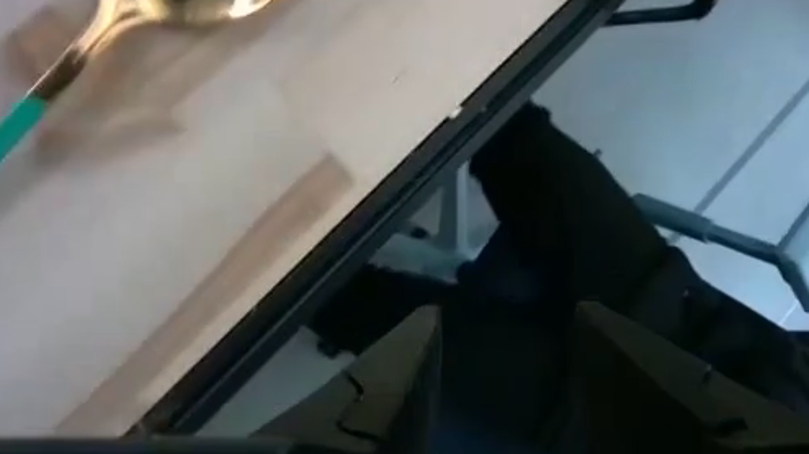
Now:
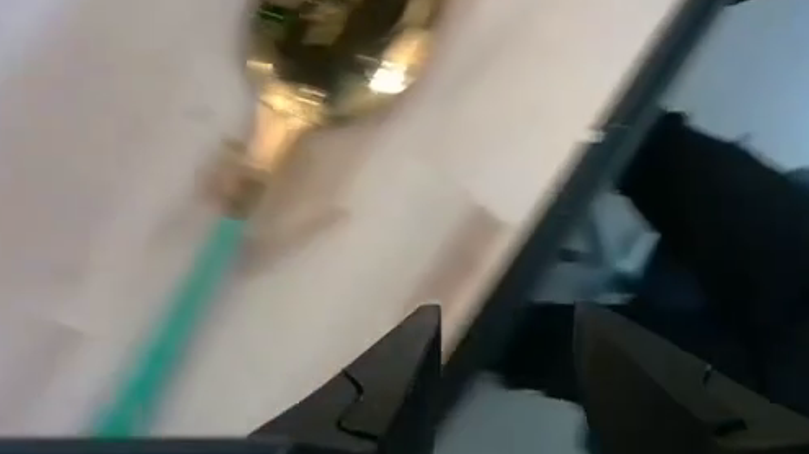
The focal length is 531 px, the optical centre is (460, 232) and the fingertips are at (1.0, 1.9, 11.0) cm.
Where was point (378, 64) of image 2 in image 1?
out of view
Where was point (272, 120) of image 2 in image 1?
[111, 5]
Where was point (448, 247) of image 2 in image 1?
[293, 188]
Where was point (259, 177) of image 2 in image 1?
[77, 61]
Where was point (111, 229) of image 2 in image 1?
out of view
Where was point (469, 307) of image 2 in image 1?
[309, 255]
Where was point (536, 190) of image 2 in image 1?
[394, 153]
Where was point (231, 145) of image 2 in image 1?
[62, 24]
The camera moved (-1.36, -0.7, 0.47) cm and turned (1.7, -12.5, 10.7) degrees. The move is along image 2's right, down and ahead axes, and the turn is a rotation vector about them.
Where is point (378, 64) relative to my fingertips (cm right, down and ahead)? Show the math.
Same point in image 1: out of view, so can't triangulate
Depth by eye ≈ 14.5 cm
Right of the camera = (x - centre x) · depth / focal length = (378 - 460) · 14.5 / 531 = -2.2 cm
Down from the camera = (y - centre y) · depth / focal length = (64 - 232) · 14.5 / 531 = -4.6 cm
Offset = (right, down, depth) - fingertips = (-2.2, -4.6, 14.5) - (1.0, 1.9, 11.0) = (-3.2, -6.5, 3.5) cm
If I closed now, would that point be between the fingertips? no
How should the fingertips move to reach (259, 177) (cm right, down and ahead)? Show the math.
Same point in image 1: (77, 61)
Lens distortion: small
With the camera's turn undone = (77, 61) rotated by (-1.7, 12.5, -10.7) degrees = (213, 152)
Shift in x = 213 - 259 = -46 px
Pixels from centre = 213 - 460 = -247 px
Depth = (focal length · move right - pixels from centre · move ahead) / shift = (531 · (-1.36) - (-247) · 0.47) / (-46) = (-722.16 - (-116.09)) / (-46) = -606.07 / (-46) = 13.2 cm
Right of the camera = (x - centre x) · depth / focal length = (259 - 460) · 13.2 / 531 = -5.0 cm
Down from the camera = (y - centre y) · depth / focal length = (177 - 232) · 13.2 / 531 = -1.4 cm
Offset = (right, down, depth) - fingertips = (-5.0, -1.4, 13.2) - (1.0, 1.9, 11.0) = (-6.0, -3.3, 2.2) cm
If I closed now, would that point be between the fingertips? no
